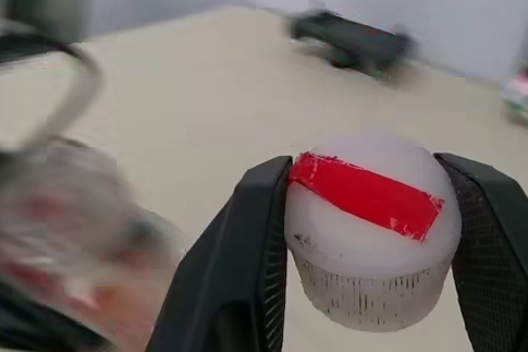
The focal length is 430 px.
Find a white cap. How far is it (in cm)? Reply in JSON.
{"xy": [371, 244], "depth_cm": 7.3}
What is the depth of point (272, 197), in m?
0.074
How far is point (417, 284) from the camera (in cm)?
7.5
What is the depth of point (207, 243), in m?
0.067
